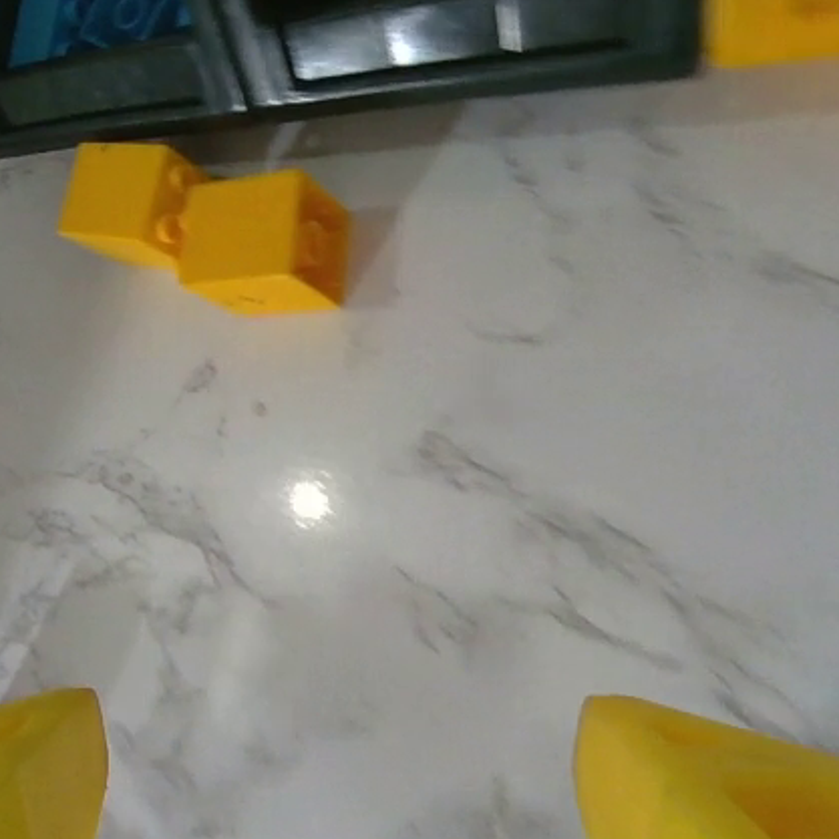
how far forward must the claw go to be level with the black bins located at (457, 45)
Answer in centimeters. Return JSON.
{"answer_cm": 15.1}
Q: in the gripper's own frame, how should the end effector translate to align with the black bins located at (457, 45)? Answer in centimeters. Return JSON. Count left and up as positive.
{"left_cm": -2.9, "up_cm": 7.7}
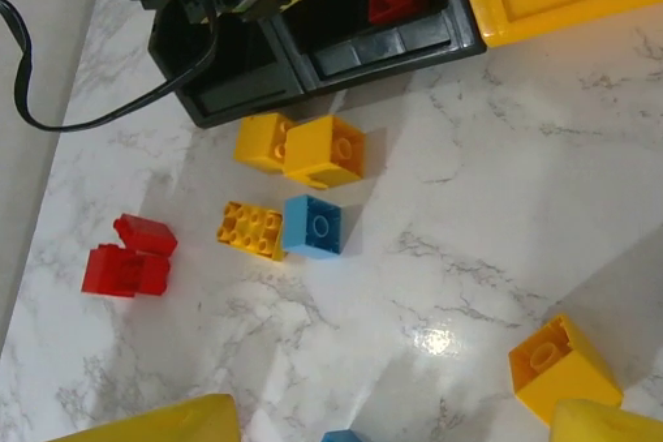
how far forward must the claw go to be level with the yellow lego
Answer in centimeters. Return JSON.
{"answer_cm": 8.7}
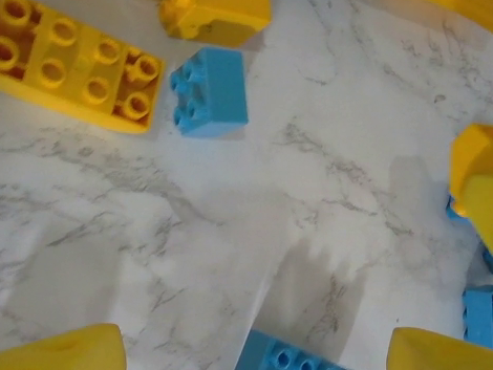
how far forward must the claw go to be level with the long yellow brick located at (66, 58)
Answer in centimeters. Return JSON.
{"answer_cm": 9.1}
